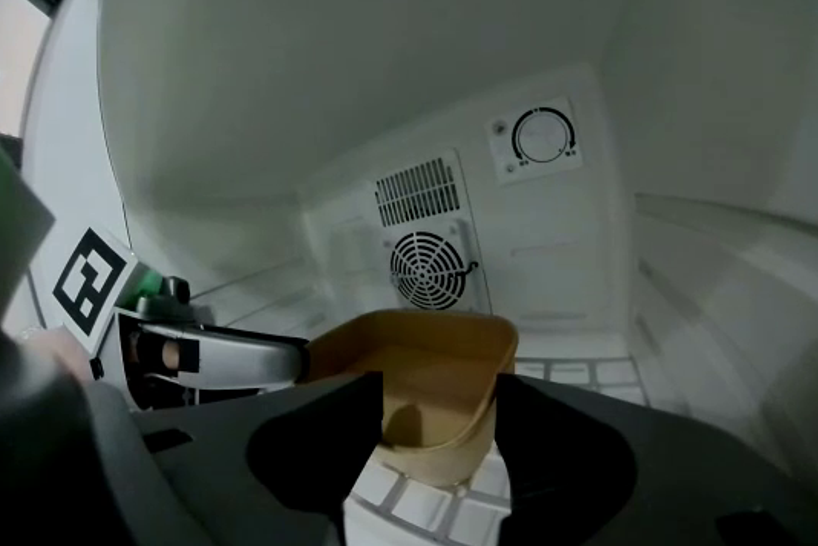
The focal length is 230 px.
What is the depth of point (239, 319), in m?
0.205
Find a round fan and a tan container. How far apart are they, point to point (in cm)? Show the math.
Round fan: at (429, 273), depth ≈ 21.3 cm
Tan container: at (440, 361), depth ≈ 15.3 cm
Difference in the image plane ≈ 5.9 cm
Depth difference = 21.3 - 15.3 = 6.0 cm
Distance = √(difference in the image plane² + depth difference²) = √(5.9² + 6.0²) = 8.4 cm
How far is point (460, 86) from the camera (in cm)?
14.9
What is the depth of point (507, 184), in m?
0.172
